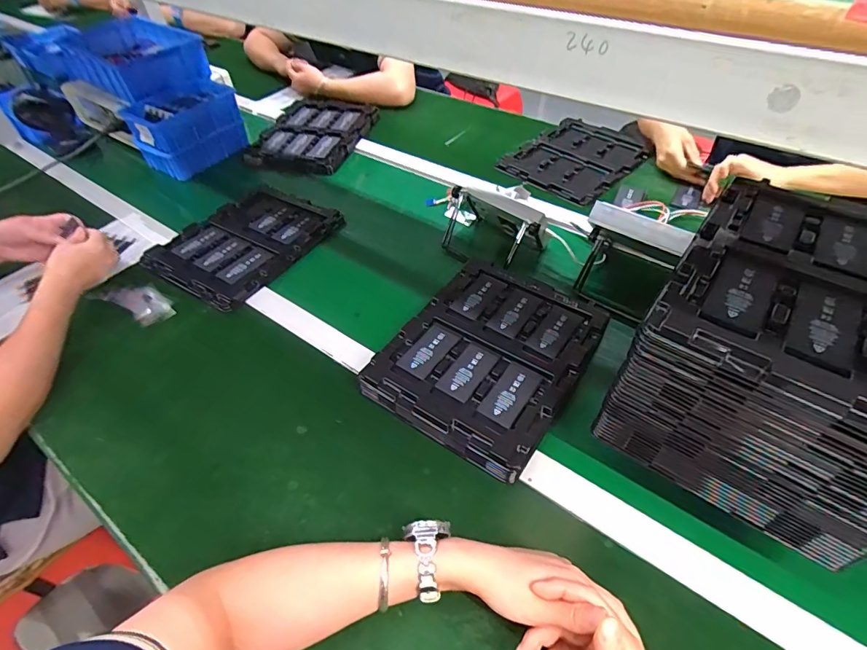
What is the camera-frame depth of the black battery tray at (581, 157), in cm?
94.7
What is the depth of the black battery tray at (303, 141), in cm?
101.5
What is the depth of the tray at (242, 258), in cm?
78.7
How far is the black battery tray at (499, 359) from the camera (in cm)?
59.3
